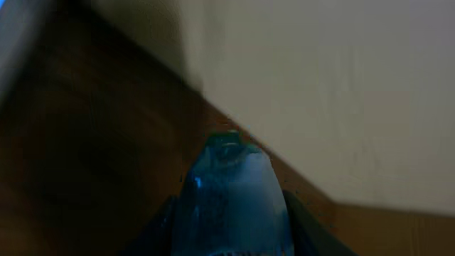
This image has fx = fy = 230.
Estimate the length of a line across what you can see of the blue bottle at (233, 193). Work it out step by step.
Physical size ≈ 3.6 cm
Edge pixels: (181, 193), (281, 193)
Apparent size = 281 - 181 = 100 px
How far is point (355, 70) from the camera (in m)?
0.18
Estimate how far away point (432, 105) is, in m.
0.20
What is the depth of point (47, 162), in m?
0.16
